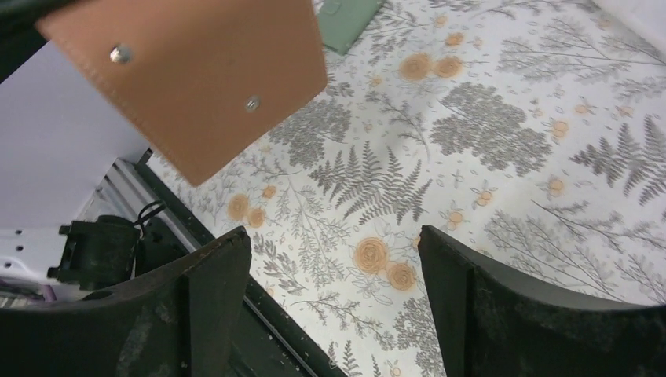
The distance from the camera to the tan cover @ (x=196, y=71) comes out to fifteen centimetres.
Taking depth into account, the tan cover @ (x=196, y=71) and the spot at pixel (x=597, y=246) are thirty-three centimetres apart.
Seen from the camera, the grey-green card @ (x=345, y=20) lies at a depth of forty-eight centimetres.
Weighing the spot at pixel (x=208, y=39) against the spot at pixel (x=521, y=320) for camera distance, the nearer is the spot at pixel (x=521, y=320).
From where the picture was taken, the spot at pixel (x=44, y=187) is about sixty-one centimetres away.
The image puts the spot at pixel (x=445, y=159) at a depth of thirty-seven centimetres.
